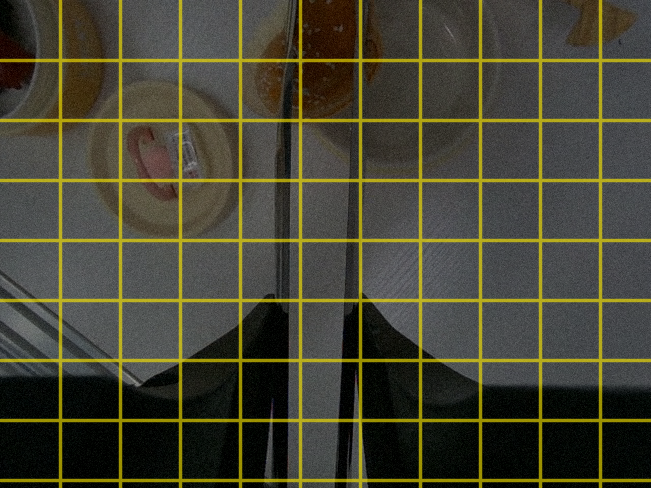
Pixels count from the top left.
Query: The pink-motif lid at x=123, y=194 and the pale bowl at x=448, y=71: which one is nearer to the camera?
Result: the pale bowl
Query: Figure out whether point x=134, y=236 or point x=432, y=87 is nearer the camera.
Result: point x=432, y=87
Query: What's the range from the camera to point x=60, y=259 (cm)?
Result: 33.5 cm
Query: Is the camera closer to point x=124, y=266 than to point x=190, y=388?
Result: nope
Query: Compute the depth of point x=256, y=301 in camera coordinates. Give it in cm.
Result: 31.7 cm
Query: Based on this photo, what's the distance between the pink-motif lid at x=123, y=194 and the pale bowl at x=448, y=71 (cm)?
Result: 24.7 cm
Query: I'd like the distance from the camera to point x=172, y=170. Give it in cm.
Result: 28.3 cm
